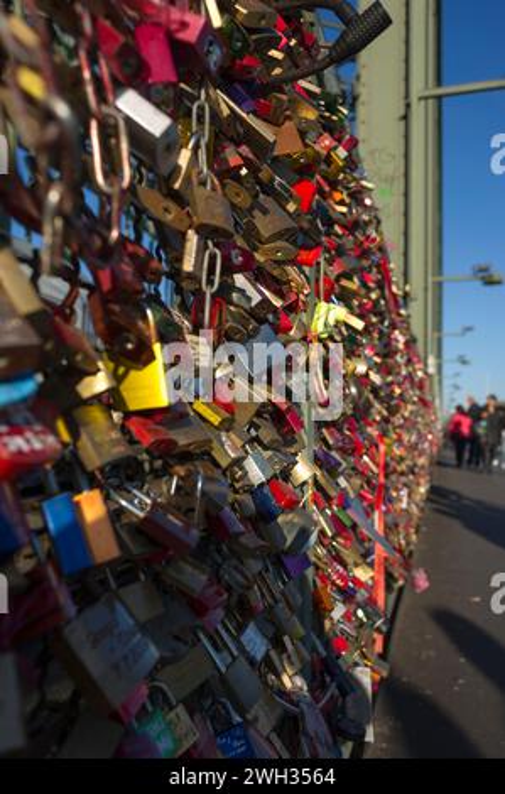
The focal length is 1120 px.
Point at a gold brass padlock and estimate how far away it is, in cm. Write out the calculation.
Location: (142, 380)
Edge pixels: (132, 411), (151, 311)
Span in pixels = √((151 - 132)² + (411 - 311)²) = 102 px
True span ≈ 5.0 cm
Depth = focal length × true span / span in pixels = 1120 × 5.0 / 102 = 54.9 cm
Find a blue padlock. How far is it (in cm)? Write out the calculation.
Location: (66, 534)
Edge pixels: (54, 497), (78, 571)
Span in pixels = √((78 - 54)² + (571 - 497)²) = 78 px
True span ≈ 3.4 cm
Depth = focal length × true span / span in pixels = 1120 × 3.4 / 78 = 48.8 cm
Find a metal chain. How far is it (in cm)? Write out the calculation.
Location: (205, 277)
Edge pixels: (206, 326), (211, 242)
Span in pixels = √((211 - 206)² + (326 - 242)²) = 84 px
True span ≈ 4.8 cm
Depth = focal length × true span / span in pixels = 1120 × 4.8 / 84 = 64.0 cm
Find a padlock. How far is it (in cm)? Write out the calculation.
Location: (107, 652)
Edge pixels: (95, 603), (119, 706)
Span in pixels = √((119 - 95)² + (706 - 603)²) = 106 px
True span ≈ 4.7 cm
Depth = focal length × true span / span in pixels = 1120 × 4.7 / 106 = 49.7 cm
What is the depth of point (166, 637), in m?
0.562
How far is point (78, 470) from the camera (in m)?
0.521
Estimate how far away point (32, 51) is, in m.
0.428
